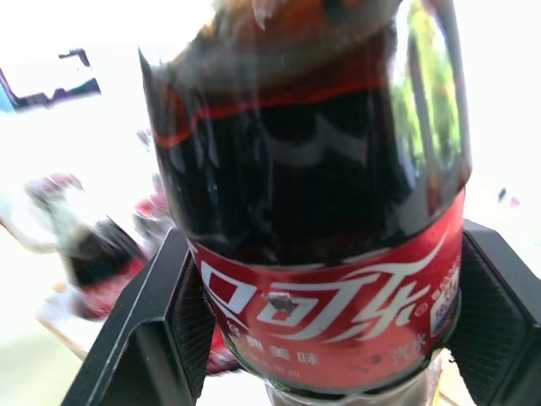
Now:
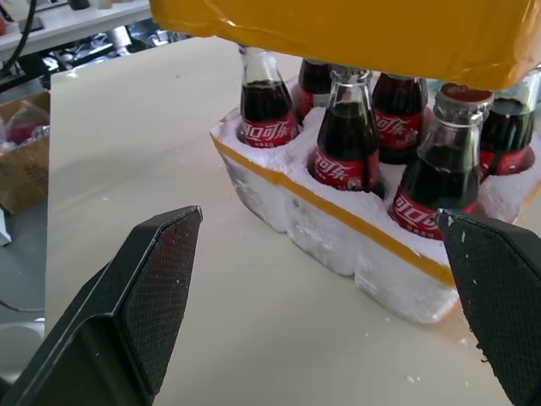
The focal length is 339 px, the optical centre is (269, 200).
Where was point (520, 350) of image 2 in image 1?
on the gripper
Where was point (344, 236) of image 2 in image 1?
out of view
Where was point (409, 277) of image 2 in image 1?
out of view
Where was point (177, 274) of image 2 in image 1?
on the gripper
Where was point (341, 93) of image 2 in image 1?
hidden
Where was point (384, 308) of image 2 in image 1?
out of view
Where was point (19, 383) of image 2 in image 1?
on the gripper
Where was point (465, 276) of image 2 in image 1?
on the gripper
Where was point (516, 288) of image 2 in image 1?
on the gripper
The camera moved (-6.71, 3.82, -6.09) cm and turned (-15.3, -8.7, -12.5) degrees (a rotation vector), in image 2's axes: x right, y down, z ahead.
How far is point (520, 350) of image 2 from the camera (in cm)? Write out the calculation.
Match in image 1: it moves with the camera, so can't triangulate
Depth by eye ≈ 6.5 cm
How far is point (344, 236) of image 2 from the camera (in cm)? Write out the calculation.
Match in image 1: out of view, so can't triangulate
Depth by eye ≈ 25.3 cm
